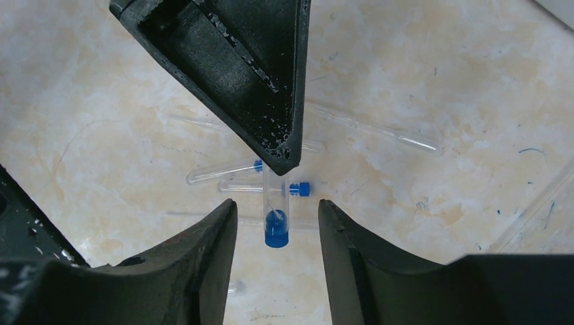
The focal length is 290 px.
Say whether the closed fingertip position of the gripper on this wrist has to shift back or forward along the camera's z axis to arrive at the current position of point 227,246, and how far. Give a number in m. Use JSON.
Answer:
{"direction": "back", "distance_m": 0.031}

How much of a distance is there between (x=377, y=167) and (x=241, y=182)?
0.124 meters

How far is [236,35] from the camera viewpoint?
0.104m

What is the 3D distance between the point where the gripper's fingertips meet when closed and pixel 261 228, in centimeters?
12.8

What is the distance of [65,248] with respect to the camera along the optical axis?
291 millimetres

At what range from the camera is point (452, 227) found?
0.250 meters

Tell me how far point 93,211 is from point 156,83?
0.143m

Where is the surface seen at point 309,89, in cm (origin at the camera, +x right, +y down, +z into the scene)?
(2.1, -7.0, 27.0)

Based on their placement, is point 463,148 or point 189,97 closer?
point 463,148

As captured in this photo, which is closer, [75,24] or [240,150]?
[240,150]

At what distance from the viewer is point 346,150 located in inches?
10.38

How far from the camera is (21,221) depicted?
0.979 ft

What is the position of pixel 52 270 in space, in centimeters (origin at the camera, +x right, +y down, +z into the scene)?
(-2.7, 1.2, 3.3)

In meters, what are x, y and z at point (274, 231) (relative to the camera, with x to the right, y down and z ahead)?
(-0.006, 0.033, 0.142)

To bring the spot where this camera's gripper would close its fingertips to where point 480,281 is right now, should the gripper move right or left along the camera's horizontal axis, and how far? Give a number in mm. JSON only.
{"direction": "right", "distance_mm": 27}

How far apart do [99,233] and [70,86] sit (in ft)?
0.508

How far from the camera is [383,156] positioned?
26.0cm

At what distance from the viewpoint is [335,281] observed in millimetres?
105

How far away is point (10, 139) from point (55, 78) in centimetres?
8.0

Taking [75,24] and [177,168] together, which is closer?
[177,168]

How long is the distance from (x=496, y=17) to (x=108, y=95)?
1.220ft

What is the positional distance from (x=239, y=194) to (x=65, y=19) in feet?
0.862

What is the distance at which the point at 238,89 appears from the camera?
4.43 inches

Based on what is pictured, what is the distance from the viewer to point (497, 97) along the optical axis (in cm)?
25.1

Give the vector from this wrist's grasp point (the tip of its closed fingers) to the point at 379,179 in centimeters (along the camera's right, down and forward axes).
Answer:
(8.6, -0.8, 11.0)
